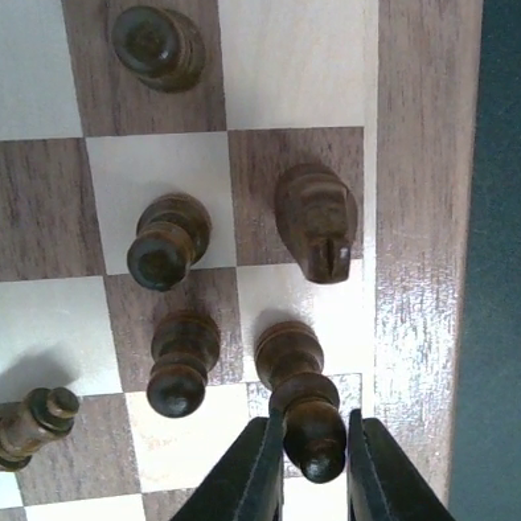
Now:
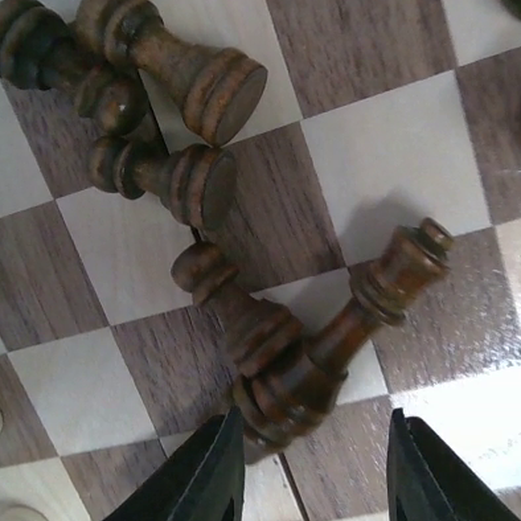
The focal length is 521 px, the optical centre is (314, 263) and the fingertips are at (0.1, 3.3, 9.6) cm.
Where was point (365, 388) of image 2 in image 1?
[2, 500]
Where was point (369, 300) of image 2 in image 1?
out of view
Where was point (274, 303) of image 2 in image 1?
out of view
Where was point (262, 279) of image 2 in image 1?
out of view
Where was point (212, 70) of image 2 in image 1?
out of view
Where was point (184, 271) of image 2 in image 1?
out of view
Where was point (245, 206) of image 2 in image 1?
out of view
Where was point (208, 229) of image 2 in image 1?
out of view
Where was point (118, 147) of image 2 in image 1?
out of view
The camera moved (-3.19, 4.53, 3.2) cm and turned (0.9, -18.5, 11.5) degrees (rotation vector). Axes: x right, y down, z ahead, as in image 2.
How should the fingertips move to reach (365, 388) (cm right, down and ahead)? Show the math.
Match in image 1: (2, 500)
Lens distortion: small
With the camera's turn undone = (2, 500) rotated by (-0.9, 18.5, -11.5) degrees = (243, 519)
Disparity in y = 519 - 388 = 131 px
Pixels from centre = 519 - 263 = 256 px
Depth = (focal length * move down - pixels from centre * move ahead) / disparity = (521 * 4.53 - 256 * 3.2) / 131 = (2360.13 - 819.2) / 131 = 1540.93 / 131 = 11.8 cm
Right of the camera = (x - centre x) * depth / focal length = (365 - 314) * 11.8 / 521 = 1.2 cm
Down from the camera = (y - centre y) * depth / focal length = (388 - 263) * 11.8 / 521 = 2.8 cm
Offset = (right, down, depth) - fingertips = (1.2, 2.8, 11.8) - (0.1, 3.3, 9.6) = (1.1, -0.5, 2.2) cm
Between the fingers? no
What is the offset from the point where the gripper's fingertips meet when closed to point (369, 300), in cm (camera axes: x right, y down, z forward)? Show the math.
Match in image 1: out of view, so can't triangulate
Estimated depth ~ 9.3 cm
Right of the camera = (x - centre x) * depth / focal length = (369 - 314) * 9.3 / 521 = 1.0 cm
Down from the camera = (y - centre y) * depth / focal length = (300 - 263) * 9.3 / 521 = 0.7 cm
Offset = (right, down, depth) - fingertips = (1.0, 0.7, 9.3) - (0.1, 3.3, 9.6) = (0.9, -2.6, -0.3) cm
Between the fingers? no
